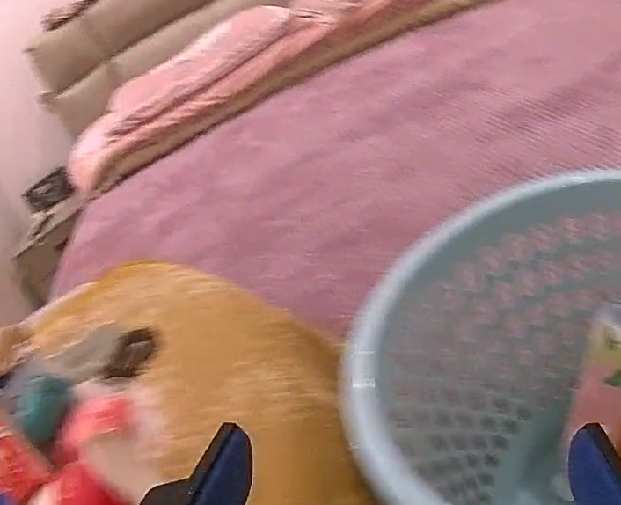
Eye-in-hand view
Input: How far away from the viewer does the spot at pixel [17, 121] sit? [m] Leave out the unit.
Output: 2.27
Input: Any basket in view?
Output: yes
